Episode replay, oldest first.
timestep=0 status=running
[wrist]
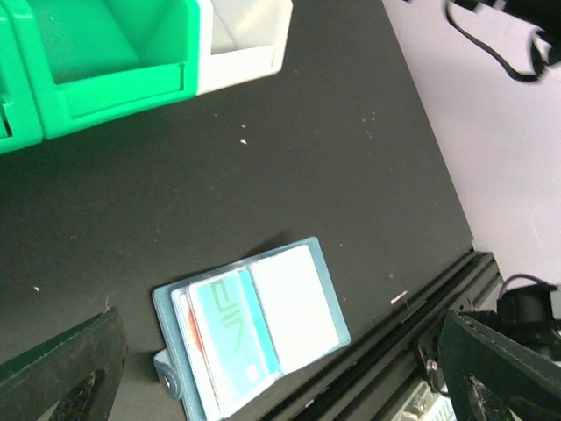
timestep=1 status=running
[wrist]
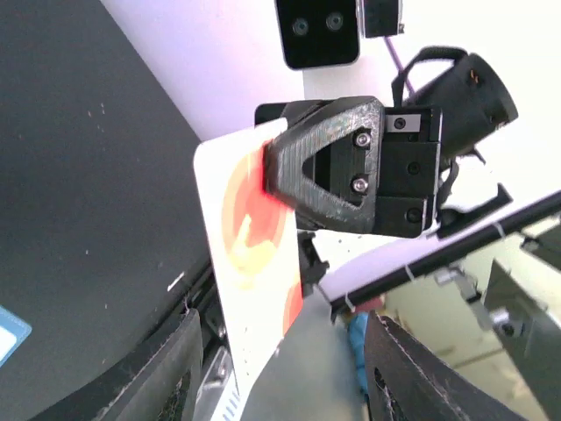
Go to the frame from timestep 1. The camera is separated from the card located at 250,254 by 11cm.
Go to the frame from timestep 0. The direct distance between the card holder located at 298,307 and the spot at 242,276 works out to 6cm.
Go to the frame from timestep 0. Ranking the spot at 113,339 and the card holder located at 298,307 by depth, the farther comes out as the card holder located at 298,307.
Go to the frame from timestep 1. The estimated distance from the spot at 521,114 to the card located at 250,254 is 73cm.
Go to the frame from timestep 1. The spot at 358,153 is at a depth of 16cm.
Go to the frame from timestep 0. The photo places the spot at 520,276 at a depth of 69cm.
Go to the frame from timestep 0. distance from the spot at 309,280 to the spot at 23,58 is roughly 25cm
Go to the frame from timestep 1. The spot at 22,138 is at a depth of 36cm.
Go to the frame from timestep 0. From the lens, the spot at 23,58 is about 17cm away.
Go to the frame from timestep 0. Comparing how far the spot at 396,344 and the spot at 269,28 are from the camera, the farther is the spot at 396,344.
